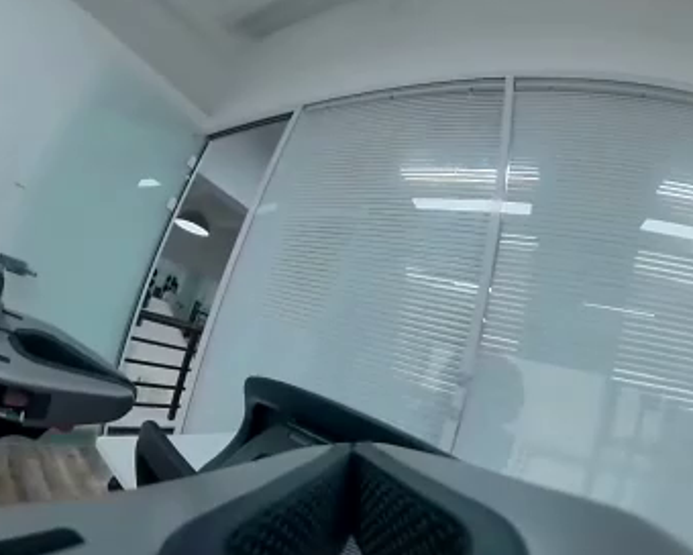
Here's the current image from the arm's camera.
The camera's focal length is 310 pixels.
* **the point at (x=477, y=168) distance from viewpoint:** 968 millimeters.
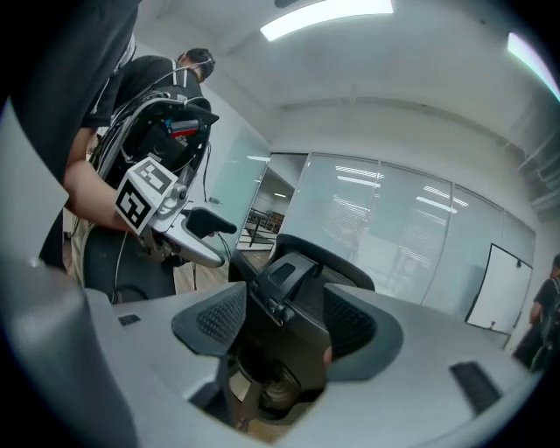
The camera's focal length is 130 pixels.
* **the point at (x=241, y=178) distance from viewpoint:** 2239 millimeters.
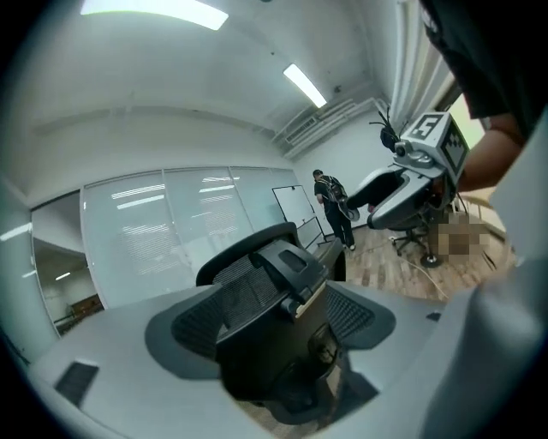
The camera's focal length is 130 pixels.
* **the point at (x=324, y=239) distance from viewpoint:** 3138 millimeters.
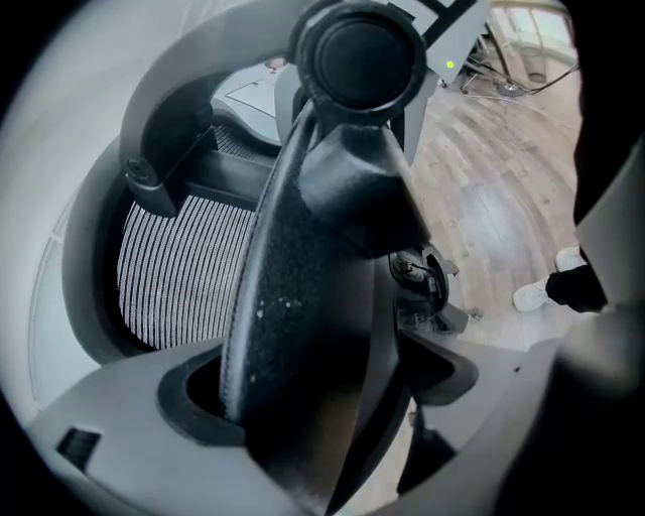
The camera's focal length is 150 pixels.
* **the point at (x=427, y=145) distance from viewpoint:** 974 millimeters.
